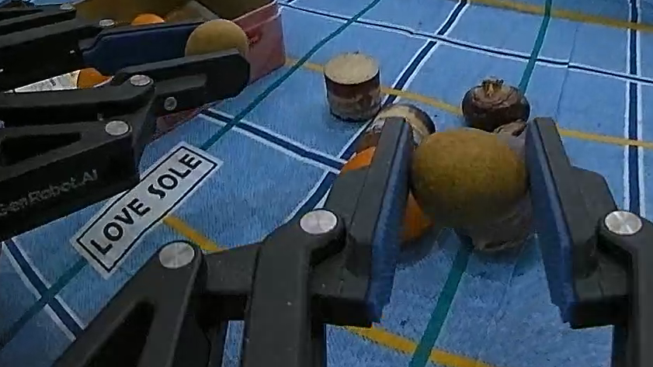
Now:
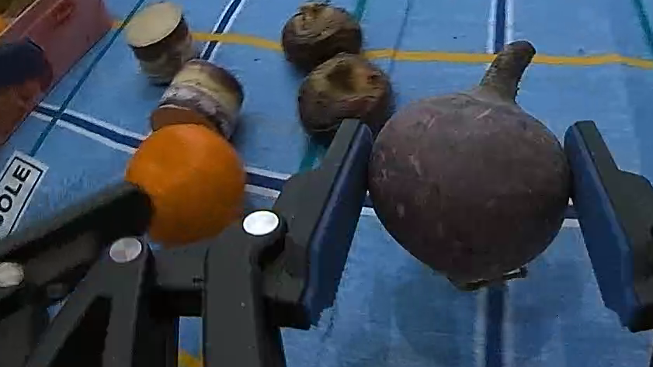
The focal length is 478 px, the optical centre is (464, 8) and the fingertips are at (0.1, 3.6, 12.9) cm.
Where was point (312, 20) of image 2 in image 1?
[493, 92]
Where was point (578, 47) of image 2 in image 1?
out of view
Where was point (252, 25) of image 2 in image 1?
[429, 89]
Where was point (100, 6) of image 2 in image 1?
[280, 42]
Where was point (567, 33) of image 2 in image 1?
out of view
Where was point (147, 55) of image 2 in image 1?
[342, 92]
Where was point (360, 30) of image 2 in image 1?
[529, 107]
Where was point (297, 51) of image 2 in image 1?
[478, 113]
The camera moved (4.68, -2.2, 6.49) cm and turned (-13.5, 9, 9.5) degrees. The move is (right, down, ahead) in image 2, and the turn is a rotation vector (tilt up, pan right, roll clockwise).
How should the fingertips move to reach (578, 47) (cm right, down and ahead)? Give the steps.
Same point in image 1: out of view, so can't triangulate
Estimated depth: about 22.2 cm
Right of the camera = (x - centre x) * depth / focal length = (578 - 464) * 22.2 / 478 = 5.3 cm
Down from the camera = (y - centre y) * depth / focal length = (47 - 8) * 22.2 / 478 = 1.8 cm
From the fingertips = (right, down, depth) - fingertips = (5.3, 1.8, 22.2) - (0.1, 3.6, 12.9) = (5.2, -1.8, 9.3) cm
Between the fingers? no
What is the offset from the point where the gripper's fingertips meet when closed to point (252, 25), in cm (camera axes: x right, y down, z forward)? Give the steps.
Same point in image 1: (429, 89)
Lens distortion: too large to triangulate
Estimated depth: about 24.1 cm
Right of the camera: about -11.5 cm
Down from the camera: about 1.0 cm
From the fingertips = (right, down, depth) - fingertips = (-11.5, 1.0, 24.1) - (0.1, 3.6, 12.9) = (-11.6, -2.6, 11.2) cm
Between the fingers? no
